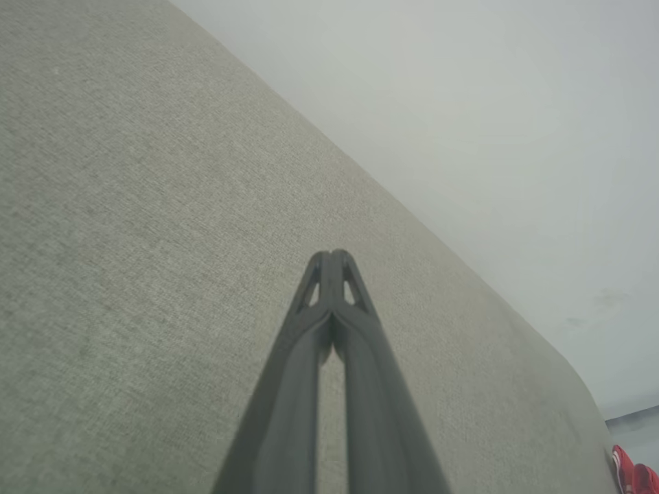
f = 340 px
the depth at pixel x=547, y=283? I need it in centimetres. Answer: 75.8 centimetres.
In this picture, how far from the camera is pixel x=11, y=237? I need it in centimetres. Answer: Approximately 15.2 centimetres.
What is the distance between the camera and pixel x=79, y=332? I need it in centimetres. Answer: It's 15.2 centimetres away.
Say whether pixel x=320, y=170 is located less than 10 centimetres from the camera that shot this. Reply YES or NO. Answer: NO
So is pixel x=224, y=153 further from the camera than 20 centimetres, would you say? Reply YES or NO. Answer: YES
